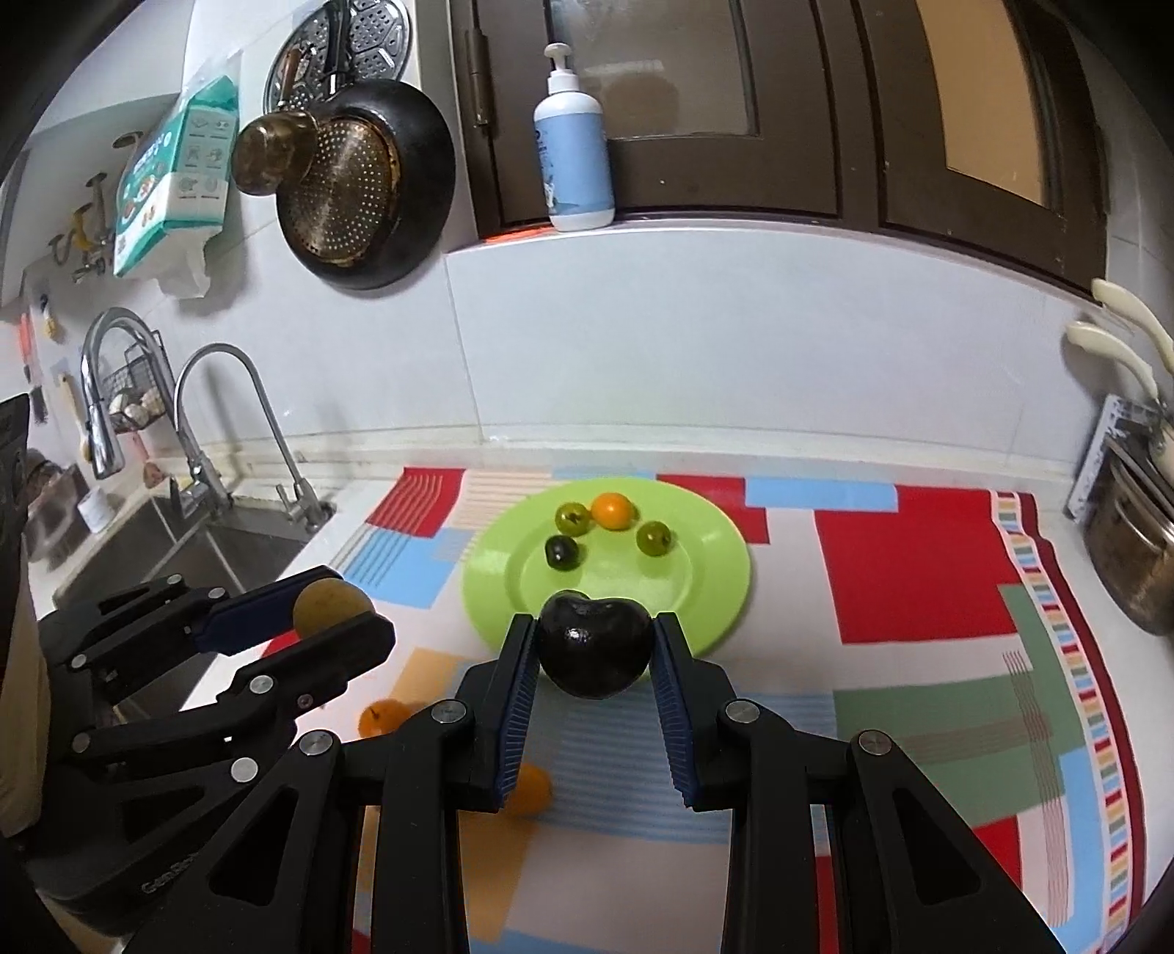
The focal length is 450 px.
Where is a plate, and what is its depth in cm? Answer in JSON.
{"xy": [720, 580], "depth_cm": 31.8}
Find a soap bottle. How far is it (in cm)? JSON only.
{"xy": [573, 147], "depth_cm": 28.8}
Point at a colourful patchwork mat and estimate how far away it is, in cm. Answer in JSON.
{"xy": [918, 573], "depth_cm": 30.6}
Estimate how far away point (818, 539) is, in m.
0.36
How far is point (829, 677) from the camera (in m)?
0.25
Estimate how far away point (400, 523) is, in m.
0.43
